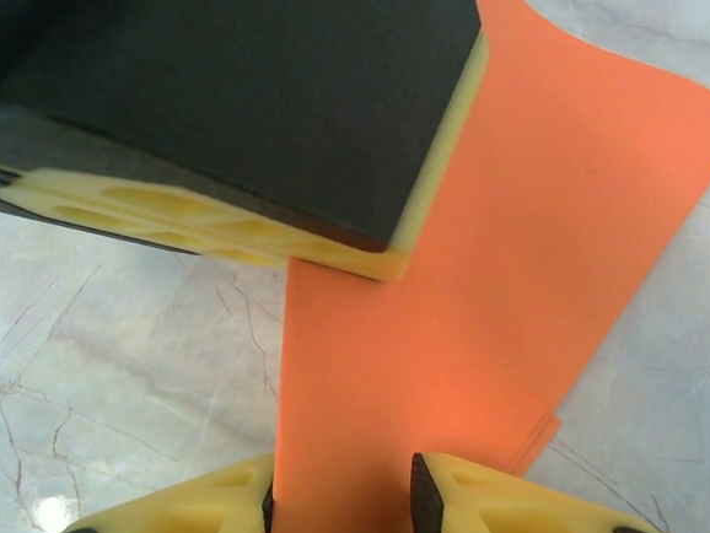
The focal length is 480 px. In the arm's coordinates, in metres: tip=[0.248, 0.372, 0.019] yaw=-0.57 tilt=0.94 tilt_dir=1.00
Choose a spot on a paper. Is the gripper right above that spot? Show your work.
Paper: pixel (511, 246)
Going straight down, the gripper lands at: (353, 478)
Error right in the picture ≈ 0.040 m
Error up in the picture ≈ 0.053 m
Picture right, in the arm's axes = (cos(yaw), sin(yaw)) = (cos(-0.57), sin(-0.57)) = (0.842, -0.540)
Picture up, in the arm's axes = (-sin(yaw), cos(yaw)) = (0.540, 0.842)
Move = error right * picture right + error up * picture up = 0.040 * (0.842, -0.540) + 0.053 * (0.540, 0.842) = (0.062, 0.023) m
New position = tip + move = (0.248, 0.372) + (0.062, 0.023) = (0.310, 0.395) m
Distance to move = sqrt(0.062^2 + 0.023^2) = 0.066 m
Lined up (within 0.02 m)? 0.066 >= 0.02, so no
